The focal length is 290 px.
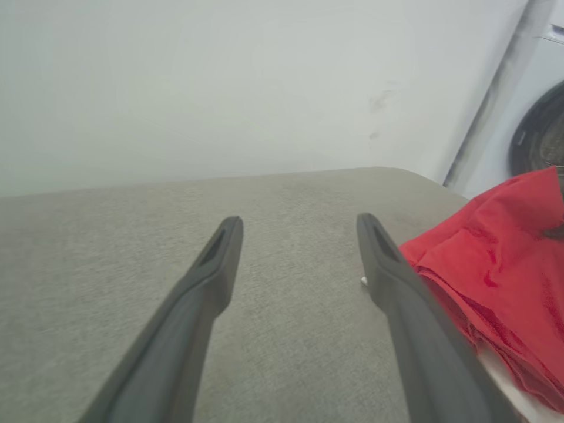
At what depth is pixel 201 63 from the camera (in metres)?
0.51

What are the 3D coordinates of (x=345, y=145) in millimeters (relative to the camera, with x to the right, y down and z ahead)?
(174, -181, 762)

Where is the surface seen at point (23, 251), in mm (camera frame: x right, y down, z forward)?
(-214, 33, 256)

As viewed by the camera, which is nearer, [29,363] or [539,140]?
[29,363]

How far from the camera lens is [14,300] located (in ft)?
0.70

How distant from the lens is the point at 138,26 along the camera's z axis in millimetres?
444

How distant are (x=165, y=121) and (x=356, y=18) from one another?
1.480ft

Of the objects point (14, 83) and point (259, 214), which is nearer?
point (259, 214)

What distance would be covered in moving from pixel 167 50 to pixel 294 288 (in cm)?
44.3

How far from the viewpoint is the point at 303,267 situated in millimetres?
282

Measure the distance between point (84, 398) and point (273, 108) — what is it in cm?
55.8

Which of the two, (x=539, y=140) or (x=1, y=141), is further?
(x=539, y=140)

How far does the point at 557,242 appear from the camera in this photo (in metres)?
0.24

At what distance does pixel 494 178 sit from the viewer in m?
0.98

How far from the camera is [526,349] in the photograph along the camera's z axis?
199mm

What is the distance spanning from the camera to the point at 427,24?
675 mm

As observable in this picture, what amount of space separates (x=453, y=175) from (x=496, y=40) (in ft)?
1.66

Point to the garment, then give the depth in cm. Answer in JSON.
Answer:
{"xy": [516, 281], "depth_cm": 23.4}
